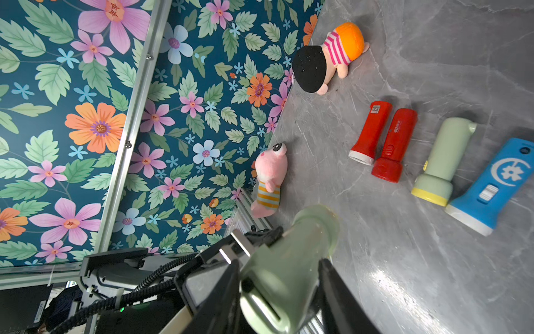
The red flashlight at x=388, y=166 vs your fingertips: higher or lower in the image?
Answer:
The red flashlight at x=388, y=166 is higher in the image.
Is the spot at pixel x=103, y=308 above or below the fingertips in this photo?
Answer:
In the photo, the spot at pixel x=103, y=308 is below the fingertips.
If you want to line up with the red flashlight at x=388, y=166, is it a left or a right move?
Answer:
Right, judging by the image.
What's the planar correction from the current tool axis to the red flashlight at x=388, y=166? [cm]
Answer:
It's 18.8cm to the right and 5.9cm down in the gripper's frame.
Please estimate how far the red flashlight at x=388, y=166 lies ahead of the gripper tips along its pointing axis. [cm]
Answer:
22.0cm or so.
